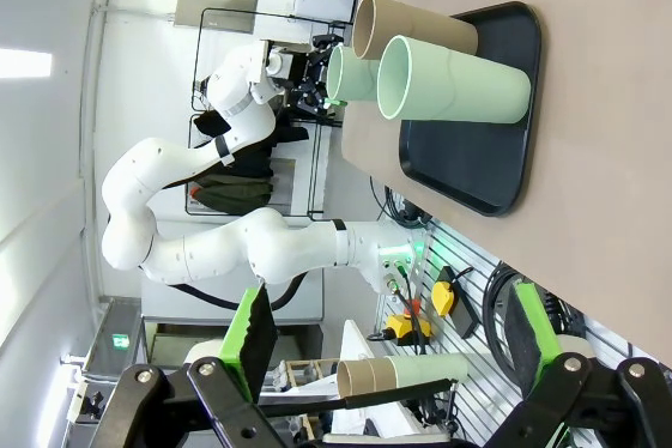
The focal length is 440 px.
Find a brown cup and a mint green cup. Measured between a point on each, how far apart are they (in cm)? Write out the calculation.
Brown cup: at (382, 19), depth ≈ 50.7 cm
Mint green cup: at (428, 82), depth ≈ 40.9 cm
Offset in the image plane ≈ 10.8 cm
Depth offset = 50.7 - 40.9 = 9.8 cm
Distance = √(offset in the image plane² + depth offset²) = √(10.8² + 9.8²) = 14.6 cm
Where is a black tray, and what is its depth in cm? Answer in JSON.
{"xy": [467, 161], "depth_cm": 59.4}
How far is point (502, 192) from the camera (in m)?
0.517
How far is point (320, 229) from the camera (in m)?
0.982
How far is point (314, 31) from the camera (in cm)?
411.3
